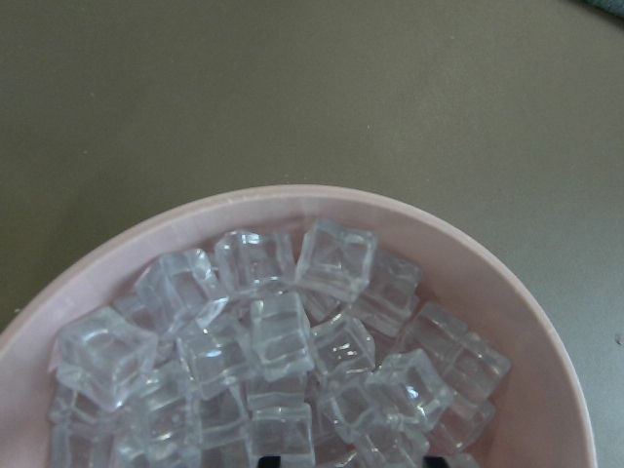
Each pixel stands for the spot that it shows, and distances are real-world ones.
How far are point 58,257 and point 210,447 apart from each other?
113mm

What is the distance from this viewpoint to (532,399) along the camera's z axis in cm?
16.9

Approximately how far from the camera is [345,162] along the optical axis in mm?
243

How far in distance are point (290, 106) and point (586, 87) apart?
7.61 inches

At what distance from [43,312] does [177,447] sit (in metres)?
0.071

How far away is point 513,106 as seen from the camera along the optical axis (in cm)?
27.1

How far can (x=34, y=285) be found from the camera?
8.07 inches

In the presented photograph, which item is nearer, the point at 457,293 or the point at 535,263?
the point at 457,293

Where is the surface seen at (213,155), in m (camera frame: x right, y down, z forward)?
(-0.050, -0.039, 0.227)

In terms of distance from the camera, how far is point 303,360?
0.170m

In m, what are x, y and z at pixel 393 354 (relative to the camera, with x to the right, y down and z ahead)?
(0.032, 0.048, 0.178)

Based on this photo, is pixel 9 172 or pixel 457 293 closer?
pixel 457 293

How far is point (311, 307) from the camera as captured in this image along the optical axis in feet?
0.572

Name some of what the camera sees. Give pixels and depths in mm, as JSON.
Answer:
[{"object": "pink bowl", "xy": [507, 293], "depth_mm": 153}]

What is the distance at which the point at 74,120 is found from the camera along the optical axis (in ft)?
0.696

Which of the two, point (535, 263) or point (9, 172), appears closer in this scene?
point (9, 172)

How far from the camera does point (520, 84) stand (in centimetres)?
27.3

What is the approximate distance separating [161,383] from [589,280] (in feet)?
0.835
